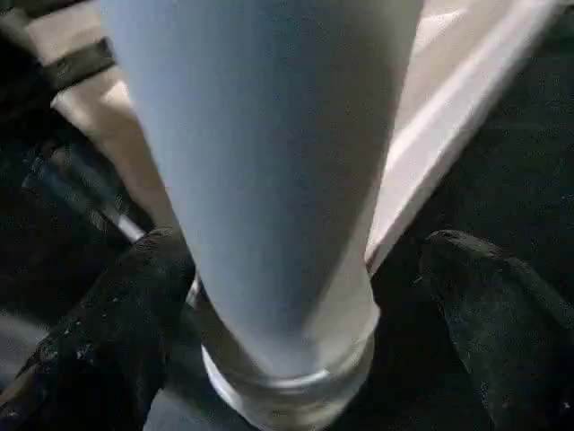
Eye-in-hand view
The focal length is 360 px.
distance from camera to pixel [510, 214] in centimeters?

about 19.0 centimeters

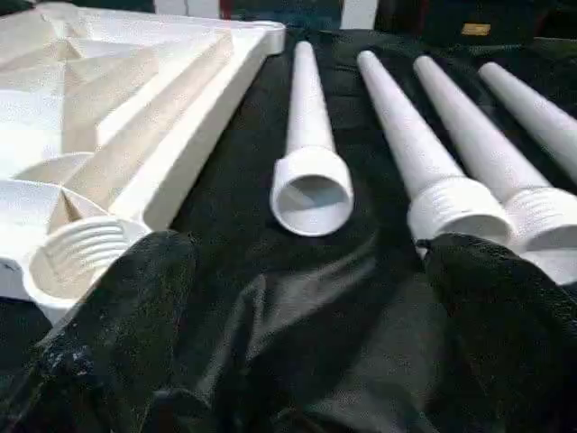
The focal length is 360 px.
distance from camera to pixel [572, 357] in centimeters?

about 5.7 centimeters

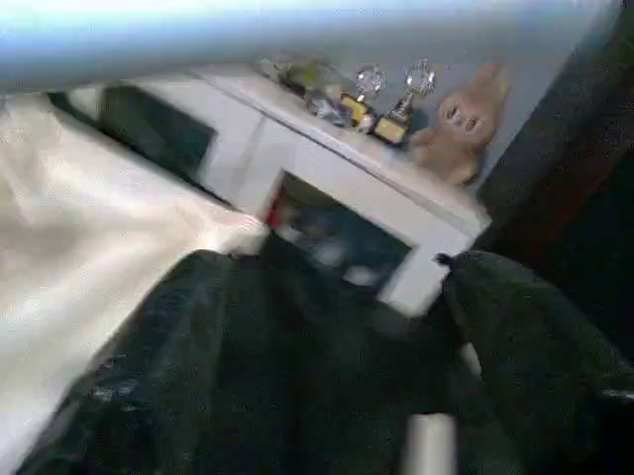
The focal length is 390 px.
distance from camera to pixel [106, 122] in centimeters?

about 76.7 centimeters

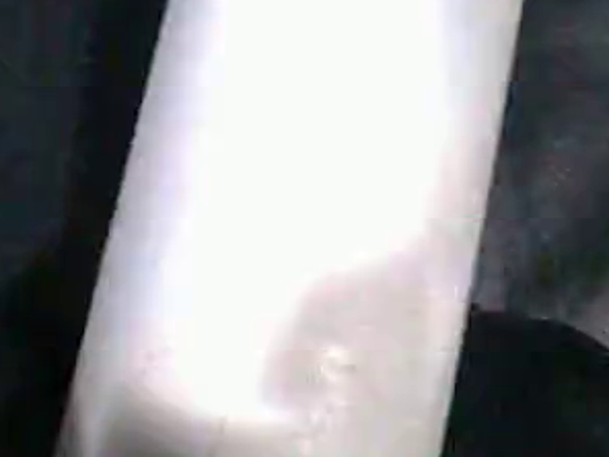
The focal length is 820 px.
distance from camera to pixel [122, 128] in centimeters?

about 11.4 centimeters

